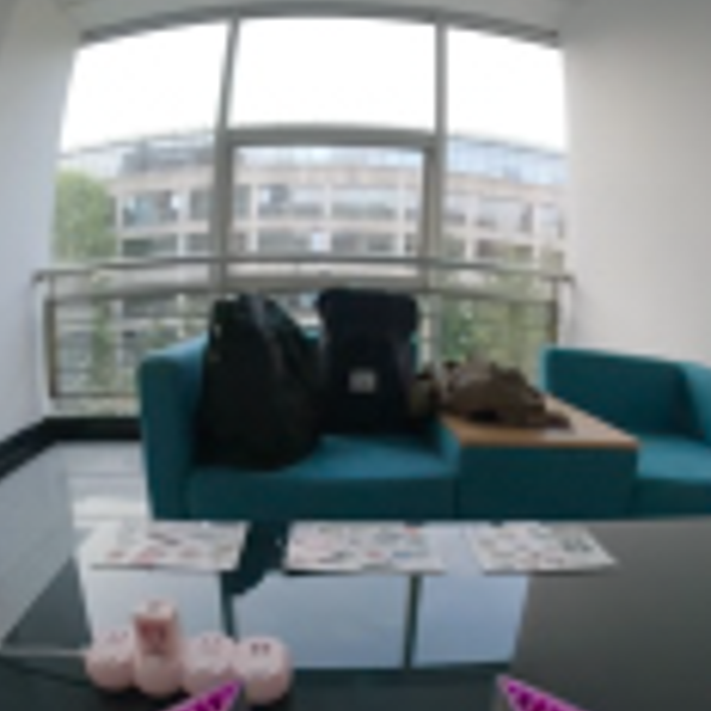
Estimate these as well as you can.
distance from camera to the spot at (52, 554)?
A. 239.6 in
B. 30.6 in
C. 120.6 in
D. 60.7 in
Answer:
D
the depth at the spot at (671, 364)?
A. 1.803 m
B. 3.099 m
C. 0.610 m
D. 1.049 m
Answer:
A
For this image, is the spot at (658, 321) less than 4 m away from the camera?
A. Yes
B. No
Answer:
A
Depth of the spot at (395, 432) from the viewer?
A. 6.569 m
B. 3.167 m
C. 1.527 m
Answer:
C
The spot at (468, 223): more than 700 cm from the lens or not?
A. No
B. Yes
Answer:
A
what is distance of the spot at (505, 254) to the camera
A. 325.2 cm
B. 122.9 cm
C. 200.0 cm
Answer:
A
